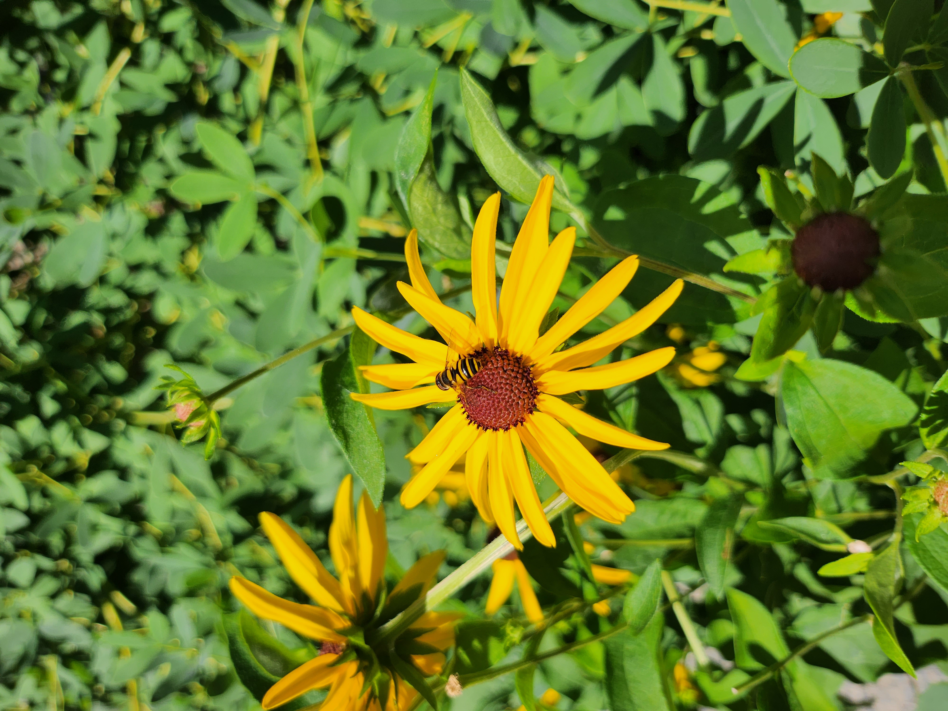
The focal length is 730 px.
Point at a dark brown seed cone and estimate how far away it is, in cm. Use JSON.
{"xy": [835, 251], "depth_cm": 13.0}
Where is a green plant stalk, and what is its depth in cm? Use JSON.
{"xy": [463, 576], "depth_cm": 14.1}
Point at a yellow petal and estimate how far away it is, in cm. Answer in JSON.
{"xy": [526, 257], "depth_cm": 12.9}
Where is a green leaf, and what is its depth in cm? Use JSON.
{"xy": [354, 418], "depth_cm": 14.1}
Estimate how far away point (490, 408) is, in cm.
15.1
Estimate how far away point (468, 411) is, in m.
0.153
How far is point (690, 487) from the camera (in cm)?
19.3
